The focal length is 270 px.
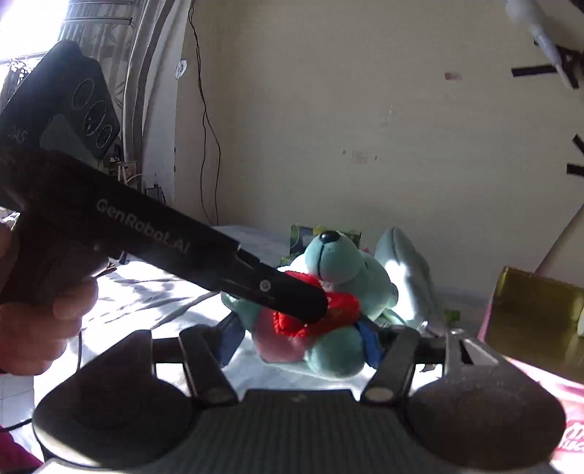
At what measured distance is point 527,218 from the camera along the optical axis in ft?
1.15

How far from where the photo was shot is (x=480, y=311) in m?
0.35

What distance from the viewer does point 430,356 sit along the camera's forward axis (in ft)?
0.27

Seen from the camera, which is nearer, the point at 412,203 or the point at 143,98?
the point at 412,203

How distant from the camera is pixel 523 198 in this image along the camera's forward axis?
0.35m

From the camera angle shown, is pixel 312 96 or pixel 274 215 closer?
pixel 312 96

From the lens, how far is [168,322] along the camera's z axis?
30.6 cm

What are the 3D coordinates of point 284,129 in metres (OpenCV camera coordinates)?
(-0.038, -0.325, 0.680)

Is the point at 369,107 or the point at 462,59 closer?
the point at 462,59

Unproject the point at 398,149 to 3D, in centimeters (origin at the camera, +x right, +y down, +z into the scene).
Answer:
(19.9, -20.3, 49.4)

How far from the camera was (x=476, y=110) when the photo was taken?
14.42 inches

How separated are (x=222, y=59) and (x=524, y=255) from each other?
107.4cm

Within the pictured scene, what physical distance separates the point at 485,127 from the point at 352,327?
18.45 inches

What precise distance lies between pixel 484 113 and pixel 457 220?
0.21m

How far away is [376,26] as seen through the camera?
0.43m

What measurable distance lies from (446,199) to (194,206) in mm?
844

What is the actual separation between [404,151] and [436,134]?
3.03 inches

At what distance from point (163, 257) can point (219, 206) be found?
921 millimetres

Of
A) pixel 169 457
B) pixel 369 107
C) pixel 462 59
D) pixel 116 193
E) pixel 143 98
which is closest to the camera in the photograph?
pixel 169 457

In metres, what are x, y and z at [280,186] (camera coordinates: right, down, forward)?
(-0.049, -0.177, 0.728)

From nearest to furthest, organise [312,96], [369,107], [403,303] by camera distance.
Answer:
[403,303], [369,107], [312,96]

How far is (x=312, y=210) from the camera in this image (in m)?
0.67

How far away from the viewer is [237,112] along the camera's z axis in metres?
0.79
